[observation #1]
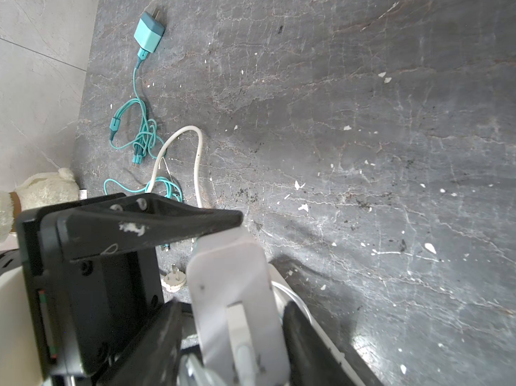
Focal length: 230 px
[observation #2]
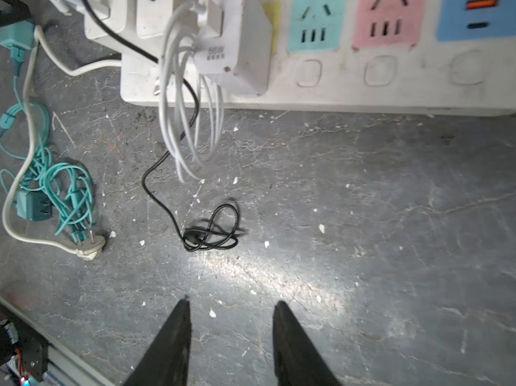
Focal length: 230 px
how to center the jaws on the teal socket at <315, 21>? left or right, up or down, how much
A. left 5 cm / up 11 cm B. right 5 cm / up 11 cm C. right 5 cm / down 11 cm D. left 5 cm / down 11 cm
B
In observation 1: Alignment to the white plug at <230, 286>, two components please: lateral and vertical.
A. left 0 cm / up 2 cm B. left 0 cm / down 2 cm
A
